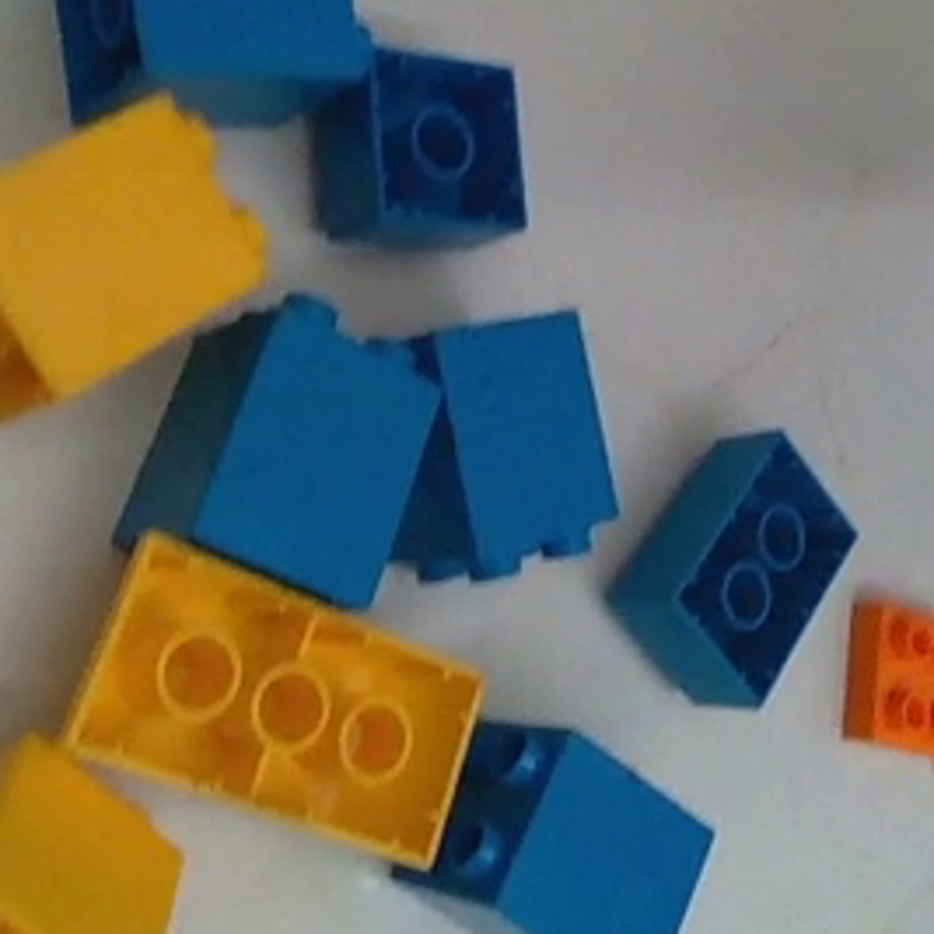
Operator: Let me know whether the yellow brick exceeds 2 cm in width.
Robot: yes
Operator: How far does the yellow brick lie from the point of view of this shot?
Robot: 21.5 cm
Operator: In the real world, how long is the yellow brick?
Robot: 6.2 cm
